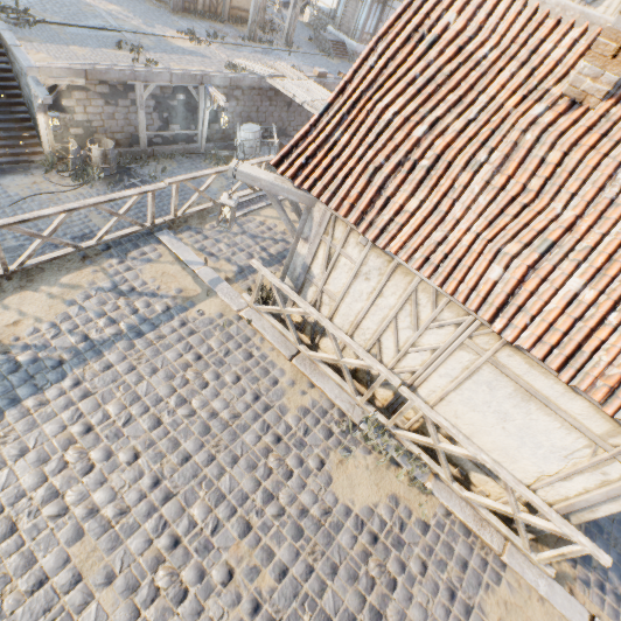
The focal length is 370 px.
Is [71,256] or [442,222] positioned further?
[71,256]

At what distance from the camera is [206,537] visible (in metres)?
4.96

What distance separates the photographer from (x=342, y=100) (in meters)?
5.85

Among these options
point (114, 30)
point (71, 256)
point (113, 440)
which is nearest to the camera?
point (113, 440)

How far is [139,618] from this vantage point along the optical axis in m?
4.26

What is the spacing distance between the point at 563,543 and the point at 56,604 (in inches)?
296

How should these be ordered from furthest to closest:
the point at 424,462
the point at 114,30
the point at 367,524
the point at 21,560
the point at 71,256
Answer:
the point at 114,30 > the point at 71,256 > the point at 424,462 > the point at 367,524 > the point at 21,560

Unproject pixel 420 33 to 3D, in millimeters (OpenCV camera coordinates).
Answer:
(1702, -4307, 5745)

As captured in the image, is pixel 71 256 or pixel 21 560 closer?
pixel 21 560

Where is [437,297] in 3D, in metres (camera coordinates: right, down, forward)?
(1.79, -0.20, 5.40)

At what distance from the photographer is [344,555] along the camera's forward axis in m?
5.38

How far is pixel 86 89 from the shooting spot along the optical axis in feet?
43.2

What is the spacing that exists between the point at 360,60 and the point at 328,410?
5878mm

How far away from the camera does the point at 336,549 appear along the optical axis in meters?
5.40

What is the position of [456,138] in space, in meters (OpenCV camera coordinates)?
(2.11, -2.50, 5.43)

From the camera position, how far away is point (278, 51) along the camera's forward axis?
2133cm

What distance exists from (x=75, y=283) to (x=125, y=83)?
36.8 ft

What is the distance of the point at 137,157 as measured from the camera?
15.5m

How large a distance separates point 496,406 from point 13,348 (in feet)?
24.4

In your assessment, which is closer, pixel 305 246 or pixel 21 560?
pixel 21 560

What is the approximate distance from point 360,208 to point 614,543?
740 cm

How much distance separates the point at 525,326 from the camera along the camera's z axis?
4877 mm

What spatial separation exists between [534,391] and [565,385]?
0.37 meters
